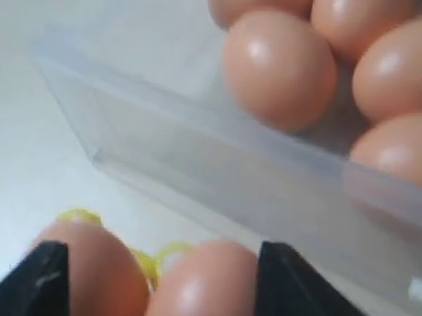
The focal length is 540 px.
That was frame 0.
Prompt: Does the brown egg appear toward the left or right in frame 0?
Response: right

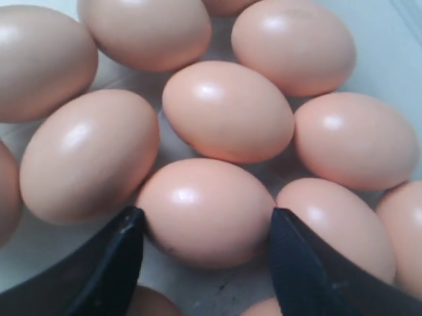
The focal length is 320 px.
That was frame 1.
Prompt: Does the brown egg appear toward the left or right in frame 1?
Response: left

